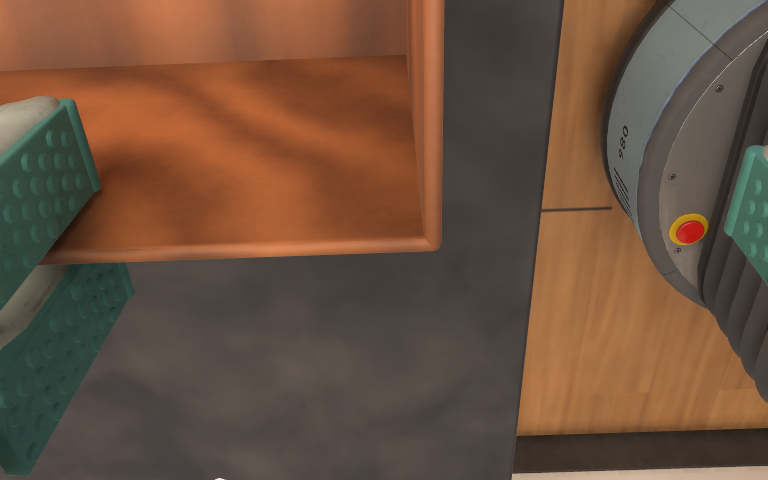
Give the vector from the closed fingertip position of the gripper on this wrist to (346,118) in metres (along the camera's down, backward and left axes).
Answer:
(-0.019, -0.022, 0.014)

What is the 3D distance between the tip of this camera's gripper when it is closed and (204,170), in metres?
0.042

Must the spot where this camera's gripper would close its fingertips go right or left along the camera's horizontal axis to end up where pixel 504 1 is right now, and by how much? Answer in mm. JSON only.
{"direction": "right", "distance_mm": 26}

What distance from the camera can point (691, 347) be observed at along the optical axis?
130.7 centimetres

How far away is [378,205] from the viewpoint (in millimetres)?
124

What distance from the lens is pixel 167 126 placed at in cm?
15.4

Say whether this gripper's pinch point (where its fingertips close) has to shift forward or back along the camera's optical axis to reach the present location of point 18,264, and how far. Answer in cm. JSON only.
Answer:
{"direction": "back", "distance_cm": 2.8}

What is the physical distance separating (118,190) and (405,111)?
6.4 centimetres

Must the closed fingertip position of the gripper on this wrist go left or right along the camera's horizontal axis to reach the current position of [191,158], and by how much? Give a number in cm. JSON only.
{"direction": "left", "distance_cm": 4.5}

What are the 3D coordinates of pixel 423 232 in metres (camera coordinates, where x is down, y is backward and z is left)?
(-0.001, -0.116, -0.007)

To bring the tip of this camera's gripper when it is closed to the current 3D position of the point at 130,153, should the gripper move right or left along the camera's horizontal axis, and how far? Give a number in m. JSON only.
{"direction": "left", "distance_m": 0.059}

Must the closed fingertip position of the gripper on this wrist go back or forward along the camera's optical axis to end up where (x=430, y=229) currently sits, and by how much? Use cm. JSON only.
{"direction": "back", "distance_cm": 1.9}

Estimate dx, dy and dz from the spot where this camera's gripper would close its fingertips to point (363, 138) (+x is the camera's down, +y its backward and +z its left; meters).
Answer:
(-0.013, -0.013, 0.010)

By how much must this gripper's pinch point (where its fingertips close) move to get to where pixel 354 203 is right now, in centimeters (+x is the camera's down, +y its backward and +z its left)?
(0.2, 0.8, 1.1)

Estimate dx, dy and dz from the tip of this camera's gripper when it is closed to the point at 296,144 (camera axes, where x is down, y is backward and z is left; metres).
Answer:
(-0.011, -0.012, 0.024)

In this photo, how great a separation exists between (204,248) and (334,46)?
0.088 m

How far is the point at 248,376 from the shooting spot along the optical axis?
26.3cm

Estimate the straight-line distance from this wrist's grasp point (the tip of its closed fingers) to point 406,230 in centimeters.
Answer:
1.7

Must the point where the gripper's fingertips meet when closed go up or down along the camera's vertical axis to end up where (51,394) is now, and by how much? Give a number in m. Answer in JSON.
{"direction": "down", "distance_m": 0.034}

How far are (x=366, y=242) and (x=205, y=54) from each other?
0.319 ft
